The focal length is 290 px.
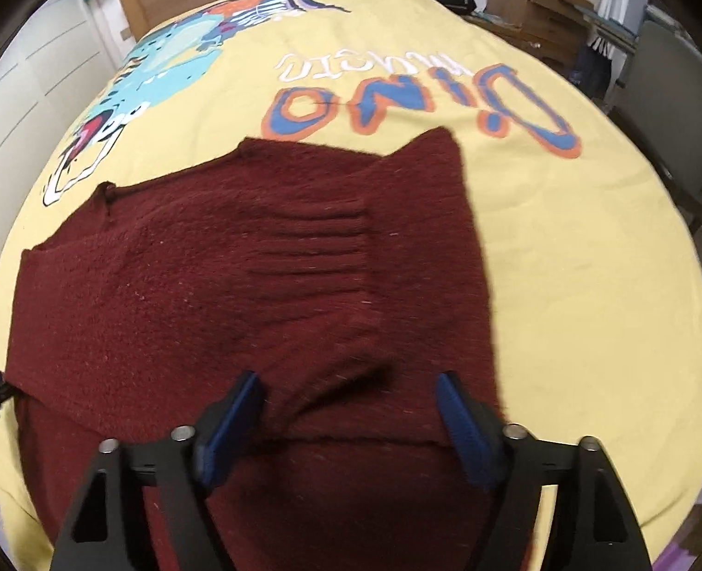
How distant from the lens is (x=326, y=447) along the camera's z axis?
123 mm

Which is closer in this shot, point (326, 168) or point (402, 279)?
point (402, 279)

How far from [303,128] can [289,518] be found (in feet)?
0.940

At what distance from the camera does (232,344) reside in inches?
5.72

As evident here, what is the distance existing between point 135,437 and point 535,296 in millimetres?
272

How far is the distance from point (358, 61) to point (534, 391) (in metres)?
0.415

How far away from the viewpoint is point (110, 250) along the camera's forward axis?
0.598 feet

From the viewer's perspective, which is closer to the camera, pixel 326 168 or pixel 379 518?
pixel 379 518

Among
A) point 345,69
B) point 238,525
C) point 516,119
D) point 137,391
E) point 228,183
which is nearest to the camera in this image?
point 238,525

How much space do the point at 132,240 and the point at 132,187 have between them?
0.088 m

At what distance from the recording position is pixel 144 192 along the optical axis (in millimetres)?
207

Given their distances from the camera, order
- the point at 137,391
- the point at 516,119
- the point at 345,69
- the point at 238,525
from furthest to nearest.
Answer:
the point at 345,69
the point at 516,119
the point at 137,391
the point at 238,525

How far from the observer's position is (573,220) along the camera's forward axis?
0.175 meters

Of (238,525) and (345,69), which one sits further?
(345,69)

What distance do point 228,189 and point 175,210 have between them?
1.62 inches

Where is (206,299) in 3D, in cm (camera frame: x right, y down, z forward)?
(-8.6, 0.8, 15.6)

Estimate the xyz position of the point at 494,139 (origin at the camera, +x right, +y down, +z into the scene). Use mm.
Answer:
(125, -130, 206)

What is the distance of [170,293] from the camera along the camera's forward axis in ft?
0.520

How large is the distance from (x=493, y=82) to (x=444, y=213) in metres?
0.308

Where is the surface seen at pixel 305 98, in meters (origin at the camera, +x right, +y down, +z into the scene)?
(-0.048, -0.199, 0.255)

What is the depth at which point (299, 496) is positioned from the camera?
112 mm

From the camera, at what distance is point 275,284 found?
0.509 ft

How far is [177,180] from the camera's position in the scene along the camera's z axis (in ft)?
0.676
